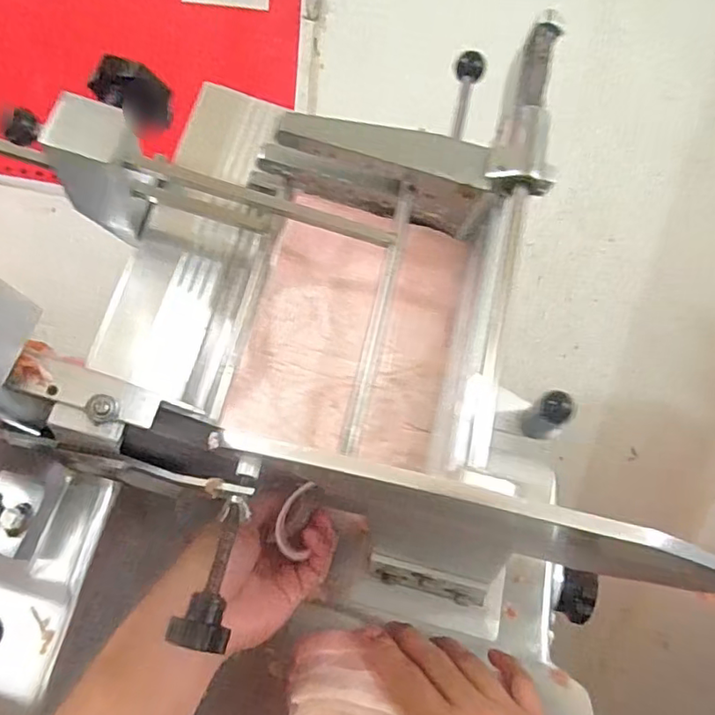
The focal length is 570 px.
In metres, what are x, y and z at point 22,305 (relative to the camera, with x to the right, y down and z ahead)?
(-0.148, -0.023, 0.251)

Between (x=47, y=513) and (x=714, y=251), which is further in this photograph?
(x=714, y=251)

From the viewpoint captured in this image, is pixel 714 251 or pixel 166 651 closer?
pixel 166 651

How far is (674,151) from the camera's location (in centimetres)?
74.4

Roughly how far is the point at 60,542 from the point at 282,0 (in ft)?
2.43

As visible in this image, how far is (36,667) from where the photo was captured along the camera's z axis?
0.33 m

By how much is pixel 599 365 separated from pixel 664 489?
0.684ft

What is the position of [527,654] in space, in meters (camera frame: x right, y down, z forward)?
(0.144, 0.251, 0.481)

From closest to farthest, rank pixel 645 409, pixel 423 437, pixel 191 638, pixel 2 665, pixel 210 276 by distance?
pixel 191 638 → pixel 2 665 → pixel 423 437 → pixel 210 276 → pixel 645 409

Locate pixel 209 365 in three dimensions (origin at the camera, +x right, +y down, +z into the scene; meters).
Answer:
(-0.128, 0.007, 0.490)

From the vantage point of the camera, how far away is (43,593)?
336mm

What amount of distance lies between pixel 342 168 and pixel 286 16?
0.44 metres

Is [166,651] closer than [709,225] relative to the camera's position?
Yes

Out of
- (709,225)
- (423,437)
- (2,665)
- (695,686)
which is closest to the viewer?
(2,665)

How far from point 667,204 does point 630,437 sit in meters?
0.35

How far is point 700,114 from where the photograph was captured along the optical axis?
2.347ft

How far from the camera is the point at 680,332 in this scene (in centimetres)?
80.7

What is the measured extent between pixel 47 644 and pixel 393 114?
0.76 m

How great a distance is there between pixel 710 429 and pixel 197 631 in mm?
795

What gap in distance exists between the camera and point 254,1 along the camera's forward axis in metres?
0.79

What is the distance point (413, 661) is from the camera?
38.8 centimetres

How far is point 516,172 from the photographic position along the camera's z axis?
44.8 cm

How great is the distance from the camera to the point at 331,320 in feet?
1.58
